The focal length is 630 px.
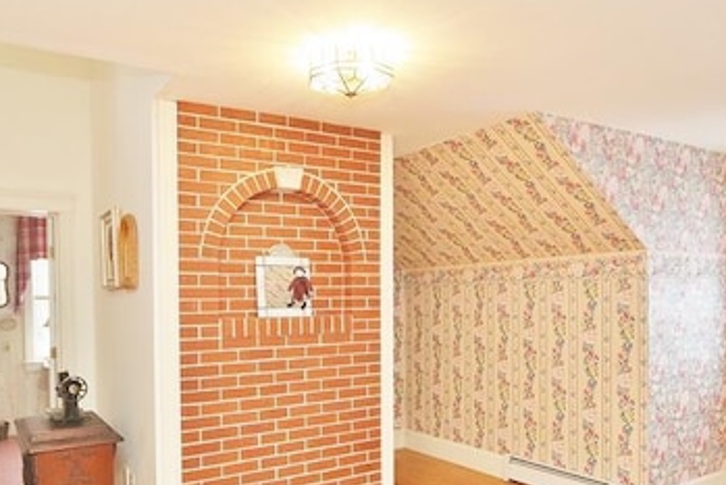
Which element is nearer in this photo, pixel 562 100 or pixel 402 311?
pixel 562 100

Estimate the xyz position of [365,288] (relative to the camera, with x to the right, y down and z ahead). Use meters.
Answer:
(0.01, 0.25, 3.35)

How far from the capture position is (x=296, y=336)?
3.08 meters

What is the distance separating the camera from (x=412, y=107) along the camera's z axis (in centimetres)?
299

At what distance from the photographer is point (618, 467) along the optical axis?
11.7 feet

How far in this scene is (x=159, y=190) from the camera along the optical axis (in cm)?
278

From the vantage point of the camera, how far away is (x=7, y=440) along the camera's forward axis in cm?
556

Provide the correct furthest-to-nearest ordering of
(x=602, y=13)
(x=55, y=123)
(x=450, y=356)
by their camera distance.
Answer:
(x=450, y=356) → (x=55, y=123) → (x=602, y=13)

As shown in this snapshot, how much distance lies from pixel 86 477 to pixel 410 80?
7.65ft

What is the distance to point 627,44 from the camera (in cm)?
228

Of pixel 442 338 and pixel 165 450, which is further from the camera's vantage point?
pixel 442 338

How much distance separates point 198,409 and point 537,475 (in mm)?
2389

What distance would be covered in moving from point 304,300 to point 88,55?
1408 mm

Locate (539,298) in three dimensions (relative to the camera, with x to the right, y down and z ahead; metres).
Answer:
(1.18, 0.38, 4.19)

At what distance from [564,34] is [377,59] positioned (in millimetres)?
632

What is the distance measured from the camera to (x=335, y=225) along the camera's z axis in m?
3.30

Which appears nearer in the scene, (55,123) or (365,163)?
(365,163)

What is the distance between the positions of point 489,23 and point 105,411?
3049mm

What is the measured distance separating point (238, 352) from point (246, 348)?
45mm

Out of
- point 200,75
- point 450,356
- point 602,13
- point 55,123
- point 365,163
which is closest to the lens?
point 602,13

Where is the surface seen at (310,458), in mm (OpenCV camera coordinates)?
(-259, 1083, 3072)

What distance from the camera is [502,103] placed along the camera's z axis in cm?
295

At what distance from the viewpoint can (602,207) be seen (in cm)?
349
